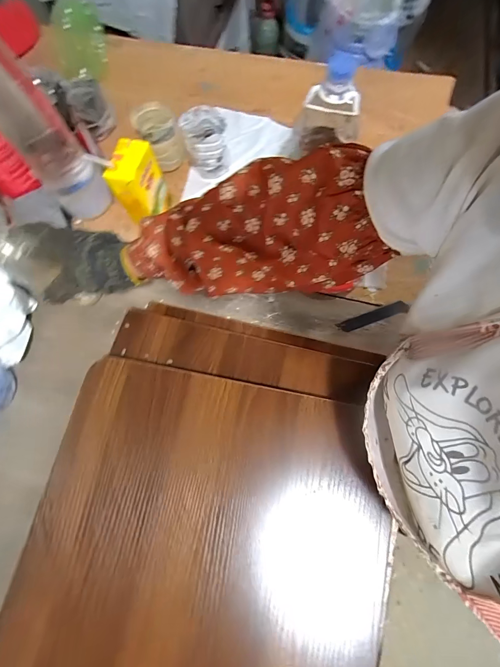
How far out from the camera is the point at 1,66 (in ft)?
0.970

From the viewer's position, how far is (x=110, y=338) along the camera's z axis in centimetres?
43.4

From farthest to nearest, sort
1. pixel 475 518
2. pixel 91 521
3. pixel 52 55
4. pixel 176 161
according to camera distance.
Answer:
pixel 52 55 > pixel 176 161 > pixel 91 521 > pixel 475 518

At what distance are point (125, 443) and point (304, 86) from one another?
655mm

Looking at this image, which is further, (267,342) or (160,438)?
(267,342)

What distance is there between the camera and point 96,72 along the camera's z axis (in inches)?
22.72

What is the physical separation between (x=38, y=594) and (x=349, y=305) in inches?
18.66

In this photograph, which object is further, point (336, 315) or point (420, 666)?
point (420, 666)

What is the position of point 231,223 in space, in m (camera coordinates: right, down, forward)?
(-0.017, -0.103, 0.287)

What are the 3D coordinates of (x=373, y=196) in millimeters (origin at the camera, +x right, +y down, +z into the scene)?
(81, -90, 201)

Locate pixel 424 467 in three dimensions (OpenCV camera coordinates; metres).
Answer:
(0.132, 0.101, 0.232)

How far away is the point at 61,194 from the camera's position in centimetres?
44.3

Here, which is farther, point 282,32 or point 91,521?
point 282,32

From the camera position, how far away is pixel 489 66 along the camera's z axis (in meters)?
1.444

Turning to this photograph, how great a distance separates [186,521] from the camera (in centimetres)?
31.6

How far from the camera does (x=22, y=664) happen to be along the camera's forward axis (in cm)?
28.7

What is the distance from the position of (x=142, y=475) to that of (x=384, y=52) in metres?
1.493

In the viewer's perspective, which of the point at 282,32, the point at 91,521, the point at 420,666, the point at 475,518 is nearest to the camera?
the point at 475,518

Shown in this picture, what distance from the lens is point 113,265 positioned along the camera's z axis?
34.2cm

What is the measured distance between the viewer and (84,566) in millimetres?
312

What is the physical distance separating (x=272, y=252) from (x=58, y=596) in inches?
15.57

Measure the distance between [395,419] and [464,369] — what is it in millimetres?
77

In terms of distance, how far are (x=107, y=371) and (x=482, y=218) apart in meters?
0.375
